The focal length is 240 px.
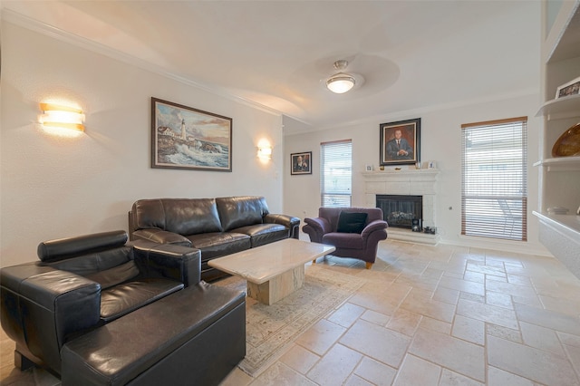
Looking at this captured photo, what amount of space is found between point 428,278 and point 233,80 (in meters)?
3.89

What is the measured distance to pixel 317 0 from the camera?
2057 mm

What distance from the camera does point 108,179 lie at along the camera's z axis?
9.56ft

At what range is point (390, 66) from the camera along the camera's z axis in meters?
3.21

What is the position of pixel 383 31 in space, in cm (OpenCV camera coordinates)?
(97, -167, 246)

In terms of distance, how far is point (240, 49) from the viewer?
9.21 feet

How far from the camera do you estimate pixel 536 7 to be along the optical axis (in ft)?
7.04

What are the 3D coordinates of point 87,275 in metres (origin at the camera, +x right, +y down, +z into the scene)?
(-1.53, 0.62, 1.81)

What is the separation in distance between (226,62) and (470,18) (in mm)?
2703

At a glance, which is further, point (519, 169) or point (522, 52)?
point (519, 169)

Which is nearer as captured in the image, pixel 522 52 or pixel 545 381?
pixel 545 381

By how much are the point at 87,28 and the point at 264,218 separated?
128 inches

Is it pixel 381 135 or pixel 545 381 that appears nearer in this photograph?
pixel 545 381

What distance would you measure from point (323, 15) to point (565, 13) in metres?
1.67

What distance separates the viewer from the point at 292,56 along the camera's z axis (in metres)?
2.94

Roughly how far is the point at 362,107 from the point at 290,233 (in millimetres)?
3017

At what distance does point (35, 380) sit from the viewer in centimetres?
145

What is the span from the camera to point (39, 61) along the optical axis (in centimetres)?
242

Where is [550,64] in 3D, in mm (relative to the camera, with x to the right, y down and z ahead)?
(1765, -869, 1621)

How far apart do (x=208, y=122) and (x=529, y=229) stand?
5.71m

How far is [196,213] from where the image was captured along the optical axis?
3346 mm

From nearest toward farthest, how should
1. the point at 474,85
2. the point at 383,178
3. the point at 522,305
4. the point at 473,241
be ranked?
the point at 522,305, the point at 474,85, the point at 473,241, the point at 383,178

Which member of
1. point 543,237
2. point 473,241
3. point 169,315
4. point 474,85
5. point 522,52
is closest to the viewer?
point 169,315
